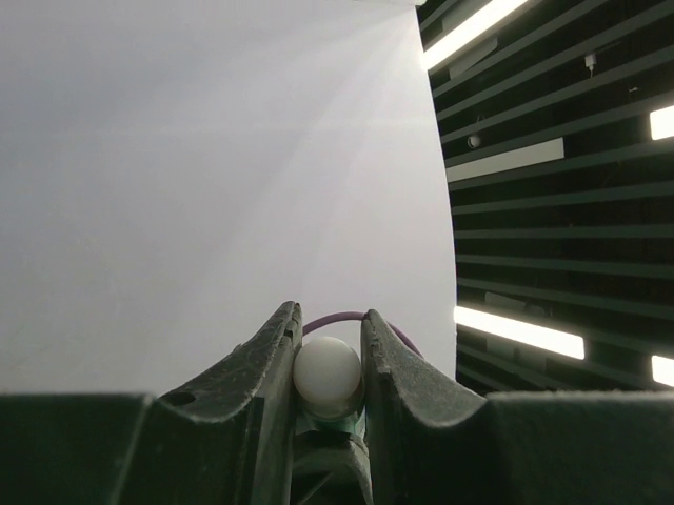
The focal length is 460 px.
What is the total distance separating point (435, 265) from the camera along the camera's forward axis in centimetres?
86.4

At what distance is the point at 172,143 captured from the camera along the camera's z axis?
75.2cm

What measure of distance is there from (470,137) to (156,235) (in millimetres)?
2377

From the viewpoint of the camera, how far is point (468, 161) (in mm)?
2690

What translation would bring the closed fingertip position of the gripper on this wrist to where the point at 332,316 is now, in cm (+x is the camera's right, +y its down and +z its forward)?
(-0.6, 9.6, 67.0)

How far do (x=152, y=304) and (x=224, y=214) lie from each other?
0.191m

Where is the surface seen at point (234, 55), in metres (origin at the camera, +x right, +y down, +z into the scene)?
(-0.177, -0.341, 0.786)

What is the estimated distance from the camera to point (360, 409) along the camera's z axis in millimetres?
136

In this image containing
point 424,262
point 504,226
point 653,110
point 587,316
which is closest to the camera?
point 424,262

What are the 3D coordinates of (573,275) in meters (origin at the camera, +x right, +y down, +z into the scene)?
(1.154, 0.111, 2.206)

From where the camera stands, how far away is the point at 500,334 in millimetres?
2604

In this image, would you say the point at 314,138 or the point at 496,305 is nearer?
the point at 314,138

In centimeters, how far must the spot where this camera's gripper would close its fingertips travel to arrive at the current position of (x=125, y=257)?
67.7

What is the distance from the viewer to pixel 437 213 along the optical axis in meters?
0.866

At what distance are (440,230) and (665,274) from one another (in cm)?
137.0

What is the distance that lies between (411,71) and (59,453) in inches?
36.85

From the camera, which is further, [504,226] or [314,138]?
[504,226]

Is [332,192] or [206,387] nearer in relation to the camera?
[206,387]

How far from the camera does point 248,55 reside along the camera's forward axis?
2.599 feet

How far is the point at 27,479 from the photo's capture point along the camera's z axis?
3.0 centimetres

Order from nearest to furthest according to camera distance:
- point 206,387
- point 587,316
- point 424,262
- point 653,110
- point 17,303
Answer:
point 206,387 < point 17,303 < point 424,262 < point 653,110 < point 587,316

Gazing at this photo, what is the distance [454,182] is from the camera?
286.0cm

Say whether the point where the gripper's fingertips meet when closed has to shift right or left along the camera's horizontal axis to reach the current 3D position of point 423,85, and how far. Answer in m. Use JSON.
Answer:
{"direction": "right", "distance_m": 0.170}

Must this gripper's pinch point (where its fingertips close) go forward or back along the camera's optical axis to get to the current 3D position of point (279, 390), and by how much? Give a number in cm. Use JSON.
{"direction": "back", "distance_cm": 5.6}

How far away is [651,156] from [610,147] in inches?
7.69

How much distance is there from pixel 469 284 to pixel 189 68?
2.473m

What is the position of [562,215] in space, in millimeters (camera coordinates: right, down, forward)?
(1087, -179, 2179)
